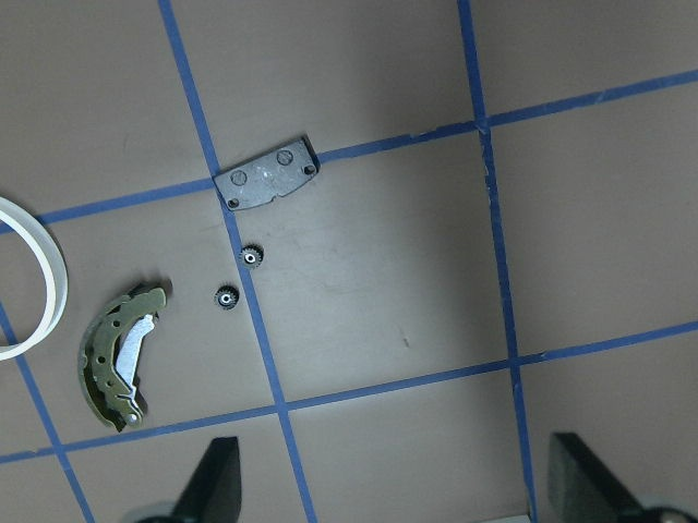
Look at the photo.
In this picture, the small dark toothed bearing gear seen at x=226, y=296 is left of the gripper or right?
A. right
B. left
B
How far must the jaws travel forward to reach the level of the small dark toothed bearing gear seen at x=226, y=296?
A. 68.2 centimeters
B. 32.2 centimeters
B
